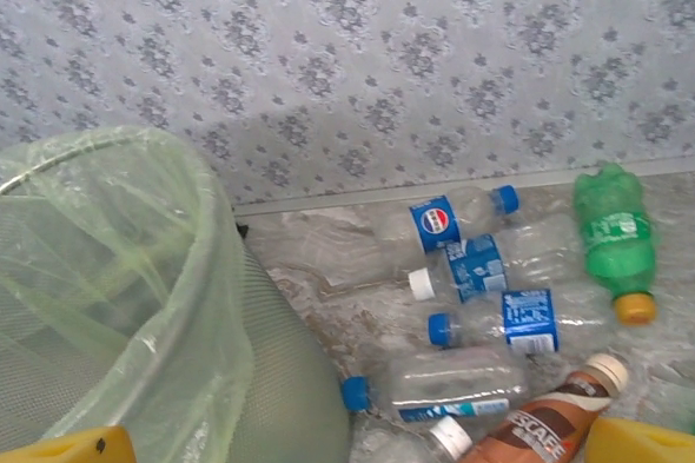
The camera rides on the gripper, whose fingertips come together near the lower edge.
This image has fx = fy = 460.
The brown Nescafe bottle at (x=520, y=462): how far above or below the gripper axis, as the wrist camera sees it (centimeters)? 19.0 cm down
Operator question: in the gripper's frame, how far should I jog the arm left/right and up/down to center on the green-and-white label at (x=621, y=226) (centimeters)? 23.3 cm right, 6.3 cm down
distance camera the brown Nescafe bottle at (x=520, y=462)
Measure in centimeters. 32.5 cm
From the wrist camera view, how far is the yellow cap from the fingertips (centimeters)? 36.3 cm
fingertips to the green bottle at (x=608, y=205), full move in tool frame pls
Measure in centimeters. 23.2 cm right, 5.2 cm down, 33.4 cm forward
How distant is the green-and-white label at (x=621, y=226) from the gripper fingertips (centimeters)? 39.1 cm
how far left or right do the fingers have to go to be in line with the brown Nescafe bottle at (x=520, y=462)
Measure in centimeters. 11.7 cm right
